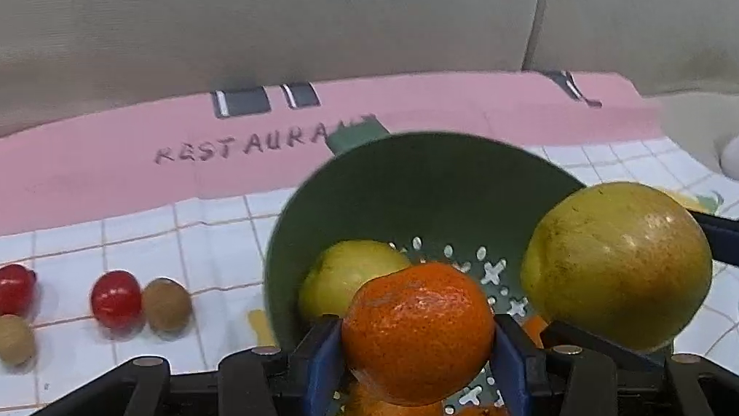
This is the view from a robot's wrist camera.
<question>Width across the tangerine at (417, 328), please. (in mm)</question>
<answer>40 millimeters</answer>
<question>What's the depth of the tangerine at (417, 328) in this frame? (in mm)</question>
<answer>131 millimeters</answer>
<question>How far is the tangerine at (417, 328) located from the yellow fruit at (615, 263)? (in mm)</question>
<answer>66 millimeters</answer>
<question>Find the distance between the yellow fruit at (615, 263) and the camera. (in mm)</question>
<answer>156 millimeters</answer>
